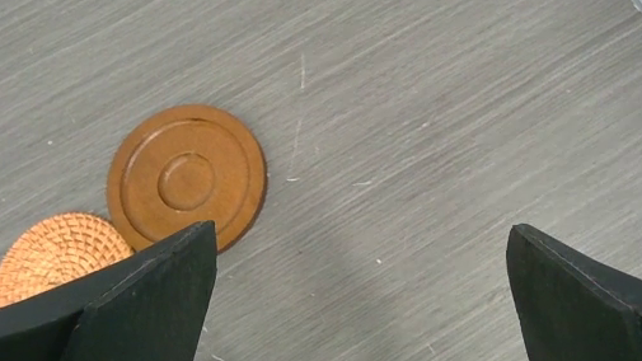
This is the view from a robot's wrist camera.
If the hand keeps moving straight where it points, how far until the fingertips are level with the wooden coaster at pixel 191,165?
14.2 centimeters.

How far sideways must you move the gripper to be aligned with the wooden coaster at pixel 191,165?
Left 11.9 centimeters.

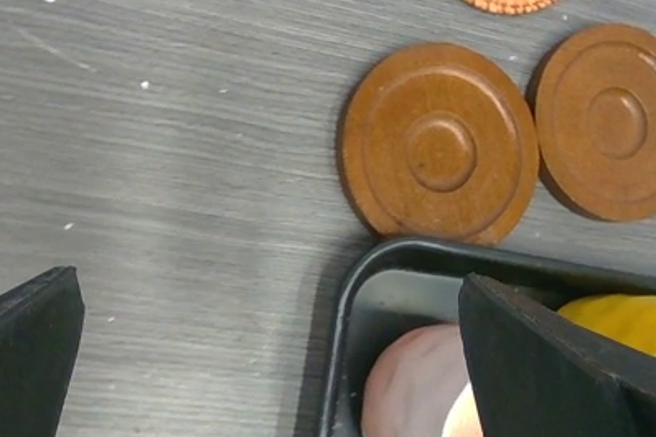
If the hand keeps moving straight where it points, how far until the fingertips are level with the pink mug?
0.8 centimeters.

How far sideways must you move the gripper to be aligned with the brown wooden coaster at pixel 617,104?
Right 18.9 centimeters.

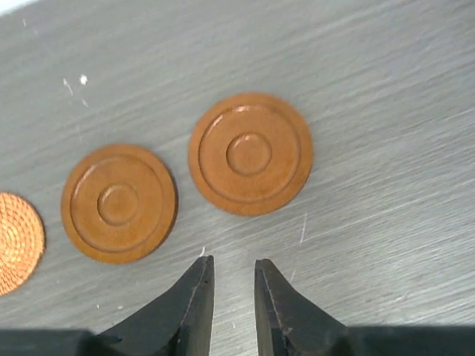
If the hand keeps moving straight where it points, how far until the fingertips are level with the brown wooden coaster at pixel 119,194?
16.8 centimeters.

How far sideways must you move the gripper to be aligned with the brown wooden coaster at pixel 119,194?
Left 10.7 centimeters.

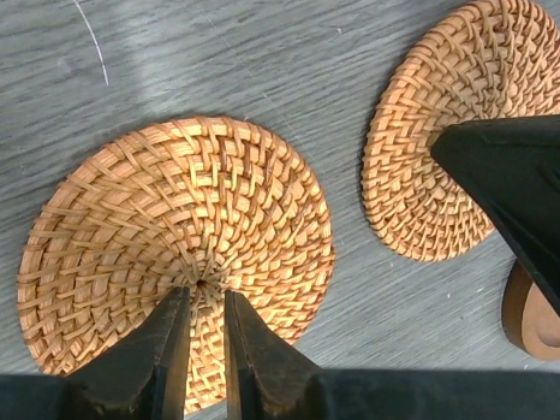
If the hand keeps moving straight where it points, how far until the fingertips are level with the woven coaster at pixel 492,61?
6.9 centimeters.

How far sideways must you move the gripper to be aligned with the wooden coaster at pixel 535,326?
Right 17.1 centimeters.

